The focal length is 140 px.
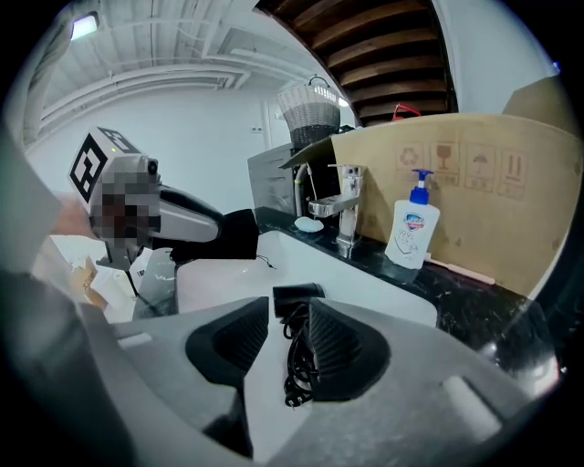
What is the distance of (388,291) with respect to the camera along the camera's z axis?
20.2 centimetres

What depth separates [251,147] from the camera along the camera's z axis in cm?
210.9

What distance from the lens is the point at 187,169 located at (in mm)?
1617

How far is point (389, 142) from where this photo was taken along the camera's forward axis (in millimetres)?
193

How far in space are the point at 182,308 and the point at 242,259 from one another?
0.683 feet

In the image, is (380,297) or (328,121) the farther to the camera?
(328,121)

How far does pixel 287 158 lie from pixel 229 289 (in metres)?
0.60

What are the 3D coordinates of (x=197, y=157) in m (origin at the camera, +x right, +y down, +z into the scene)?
(-1.317, -1.049, 1.657)

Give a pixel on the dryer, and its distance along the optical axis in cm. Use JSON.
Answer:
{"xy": [297, 294], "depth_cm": 29.0}

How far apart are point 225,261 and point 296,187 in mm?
469

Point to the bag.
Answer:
(228,233)

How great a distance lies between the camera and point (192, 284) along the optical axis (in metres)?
0.25

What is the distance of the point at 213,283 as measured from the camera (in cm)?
29.9

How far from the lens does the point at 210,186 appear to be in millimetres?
1897

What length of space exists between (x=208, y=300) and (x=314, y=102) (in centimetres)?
102.9

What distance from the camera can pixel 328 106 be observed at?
657 mm

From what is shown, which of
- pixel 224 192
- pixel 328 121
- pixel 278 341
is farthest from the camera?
pixel 224 192

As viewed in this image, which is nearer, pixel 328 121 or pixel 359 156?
pixel 359 156

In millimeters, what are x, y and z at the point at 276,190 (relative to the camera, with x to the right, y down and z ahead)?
(-74, -231, 788)
